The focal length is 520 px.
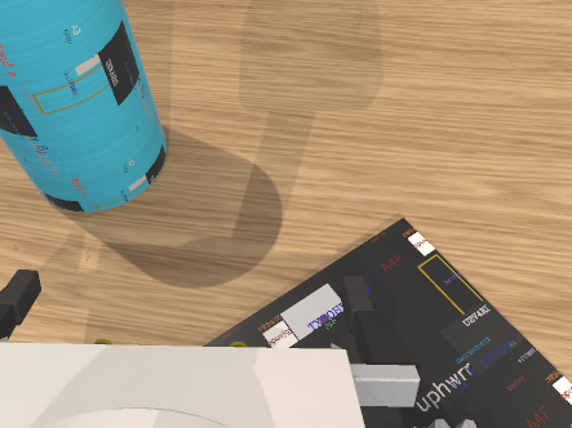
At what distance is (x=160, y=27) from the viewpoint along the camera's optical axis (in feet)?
1.011

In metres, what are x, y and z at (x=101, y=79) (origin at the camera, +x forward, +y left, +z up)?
(0.182, 0.066, 0.048)

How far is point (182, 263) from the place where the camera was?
0.729ft

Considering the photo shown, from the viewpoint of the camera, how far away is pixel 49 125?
0.184 m

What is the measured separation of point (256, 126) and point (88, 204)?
0.298 ft

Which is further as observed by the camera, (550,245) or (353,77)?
(353,77)

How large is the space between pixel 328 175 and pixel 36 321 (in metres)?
0.143

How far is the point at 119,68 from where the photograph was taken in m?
0.188

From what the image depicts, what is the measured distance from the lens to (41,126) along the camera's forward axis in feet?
0.604

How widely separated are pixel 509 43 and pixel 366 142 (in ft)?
0.347

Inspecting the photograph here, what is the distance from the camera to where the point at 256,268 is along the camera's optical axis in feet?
0.724

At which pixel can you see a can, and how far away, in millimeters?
(54, 85), 171 millimeters

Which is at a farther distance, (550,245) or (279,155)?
(279,155)

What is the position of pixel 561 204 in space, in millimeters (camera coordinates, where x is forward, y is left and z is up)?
(237, -118, 4)

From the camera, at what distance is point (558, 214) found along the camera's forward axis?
23.4cm

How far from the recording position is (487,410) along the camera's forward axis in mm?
180

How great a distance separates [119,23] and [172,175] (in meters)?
0.082

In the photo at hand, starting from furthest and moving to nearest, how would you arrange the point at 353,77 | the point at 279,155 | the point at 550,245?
the point at 353,77, the point at 279,155, the point at 550,245
